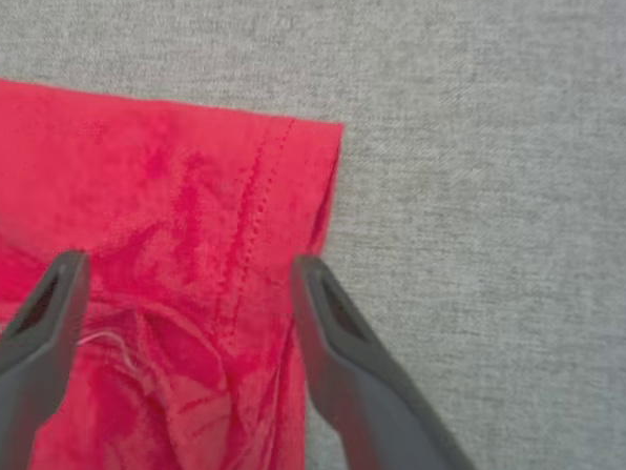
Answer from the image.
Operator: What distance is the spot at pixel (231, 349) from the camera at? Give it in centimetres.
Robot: 12.8 centimetres.
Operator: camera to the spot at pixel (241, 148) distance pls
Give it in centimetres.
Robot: 13.3 centimetres.
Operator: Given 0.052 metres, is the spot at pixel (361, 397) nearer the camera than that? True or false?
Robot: False.
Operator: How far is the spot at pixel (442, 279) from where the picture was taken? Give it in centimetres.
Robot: 14.0 centimetres.
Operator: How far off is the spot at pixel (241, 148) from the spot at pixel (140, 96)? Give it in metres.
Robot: 0.042 metres.
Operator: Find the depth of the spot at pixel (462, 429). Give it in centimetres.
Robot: 13.4 centimetres.
